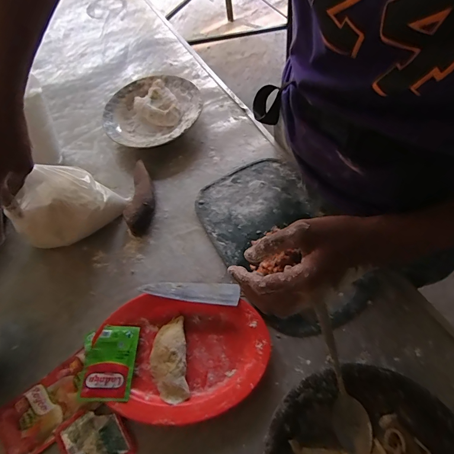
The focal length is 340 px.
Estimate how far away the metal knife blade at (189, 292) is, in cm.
46.9
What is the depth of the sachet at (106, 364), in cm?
43.7
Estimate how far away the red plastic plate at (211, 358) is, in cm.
43.2
